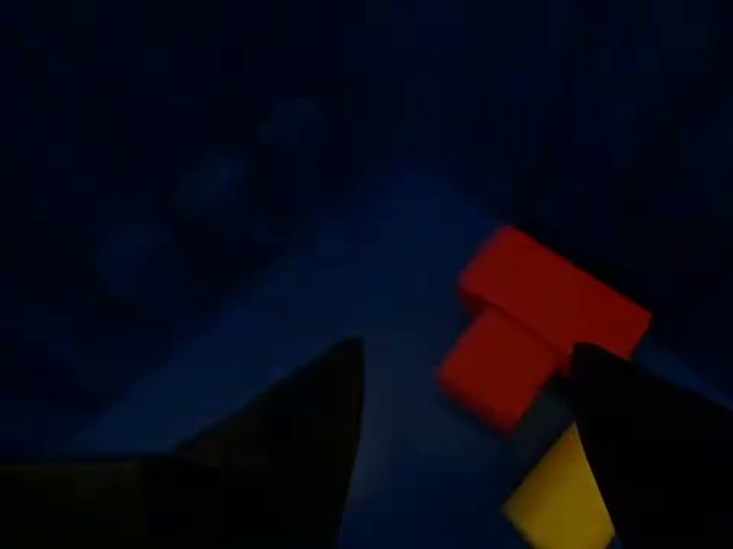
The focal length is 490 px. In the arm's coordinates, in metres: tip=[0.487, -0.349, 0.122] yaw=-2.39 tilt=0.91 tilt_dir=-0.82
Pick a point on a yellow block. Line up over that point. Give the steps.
Yellow block: at (556, 511)
Going straight down, the gripper lands at: (448, 444)
Gap right in the picture ~ 0.031 m
Gap up in the picture ~ -0.024 m
Picture right, in the arm's axes = (cos(yaw), sin(yaw)) = (cos(-2.39), sin(-2.39)) = (-0.731, -0.683)
Picture up, in the arm's axes = (-sin(yaw), cos(yaw)) = (0.683, -0.731)
Move = gap right * picture right + gap up * picture up = 0.031 * (-0.731, -0.683) + (-0.024) * (0.683, -0.731) = (-0.039, -0.004) m
Target = tip + move = (0.487, -0.349) + (-0.039, -0.004) = (0.448, -0.353) m
Distance to move = sqrt((-0.039)**2 + (-0.004)**2) = 0.039 m
Lined up before the move (within 0.02 m)? 0.039 >= 0.02, so no
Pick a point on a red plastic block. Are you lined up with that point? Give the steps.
Red plastic block: at (498, 366)
Going straight down, the gripper lands at: (448, 444)
Gap right in the picture ~ 0.016 m
Gap up in the picture ~ 0.018 m
Picture right, in the arm's axes = (cos(yaw), sin(yaw)) = (cos(-2.39), sin(-2.39)) = (-0.731, -0.683)
Picture up, in the arm's axes = (-sin(yaw), cos(yaw)) = (0.683, -0.731)
Move = gap right * picture right + gap up * picture up = 0.016 * (-0.731, -0.683) + 0.018 * (0.683, -0.731) = (0.001, -0.024) m
Target = tip + move = (0.487, -0.349) + (0.001, -0.024) = (0.488, -0.373) m
Distance to move = sqrt(0.001**2 + (-0.024)**2) = 0.024 m
Lined up (within 0.02 m)? 0.024 >= 0.02, so no
